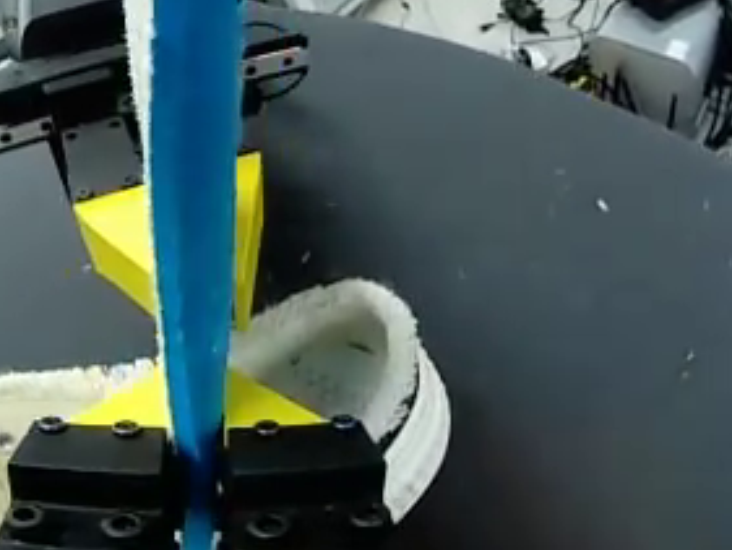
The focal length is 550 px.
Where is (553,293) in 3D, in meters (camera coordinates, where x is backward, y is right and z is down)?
(-0.207, 0.074, 0.009)

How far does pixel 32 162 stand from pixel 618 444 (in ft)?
1.486

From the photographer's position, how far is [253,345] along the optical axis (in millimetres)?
181

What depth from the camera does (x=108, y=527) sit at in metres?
0.067

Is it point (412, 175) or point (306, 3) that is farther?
point (306, 3)

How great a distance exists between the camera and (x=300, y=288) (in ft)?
0.801

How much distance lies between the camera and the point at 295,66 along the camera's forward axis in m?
0.198

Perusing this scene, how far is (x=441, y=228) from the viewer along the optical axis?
0.240 metres

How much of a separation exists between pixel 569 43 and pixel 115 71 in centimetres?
149.4

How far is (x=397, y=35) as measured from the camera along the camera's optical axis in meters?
0.329

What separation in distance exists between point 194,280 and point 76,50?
14.8 cm

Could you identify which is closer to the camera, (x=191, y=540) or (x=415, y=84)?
(x=191, y=540)

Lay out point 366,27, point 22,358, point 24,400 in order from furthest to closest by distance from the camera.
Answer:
point 366,27
point 22,358
point 24,400

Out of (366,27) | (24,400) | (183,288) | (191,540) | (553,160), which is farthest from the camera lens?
(366,27)

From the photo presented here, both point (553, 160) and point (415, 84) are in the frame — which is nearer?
point (553, 160)

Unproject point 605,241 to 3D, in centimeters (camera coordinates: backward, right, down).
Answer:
(-21.1, 9.9, -0.9)

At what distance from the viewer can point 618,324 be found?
0.192 metres

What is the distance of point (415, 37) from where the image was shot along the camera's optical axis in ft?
1.055

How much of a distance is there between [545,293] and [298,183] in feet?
0.460

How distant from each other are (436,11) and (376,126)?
157.1 centimetres

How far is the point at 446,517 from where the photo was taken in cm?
17.5

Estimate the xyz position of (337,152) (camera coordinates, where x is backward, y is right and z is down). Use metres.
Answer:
(-0.286, -0.014, -0.064)

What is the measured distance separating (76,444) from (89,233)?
0.066 metres
